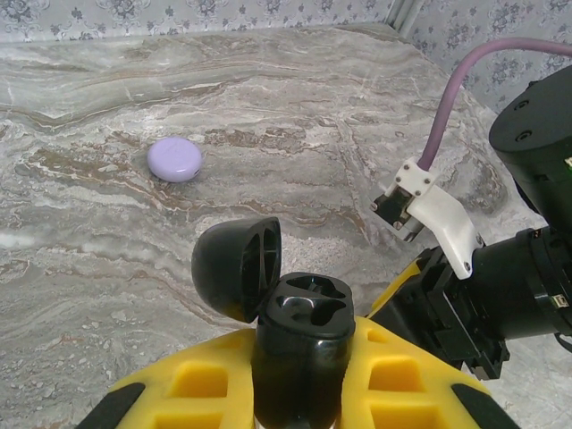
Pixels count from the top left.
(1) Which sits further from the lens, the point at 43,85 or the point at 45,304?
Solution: The point at 43,85.
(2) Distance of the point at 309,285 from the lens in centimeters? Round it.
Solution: Around 9 cm.
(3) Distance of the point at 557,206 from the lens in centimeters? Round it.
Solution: Around 15 cm.
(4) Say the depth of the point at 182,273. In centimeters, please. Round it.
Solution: Around 28 cm.
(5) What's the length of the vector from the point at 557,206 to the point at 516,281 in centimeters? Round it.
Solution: Around 5 cm.
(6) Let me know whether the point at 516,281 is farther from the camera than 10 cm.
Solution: Yes.
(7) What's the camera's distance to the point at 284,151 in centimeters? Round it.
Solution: Around 39 cm.
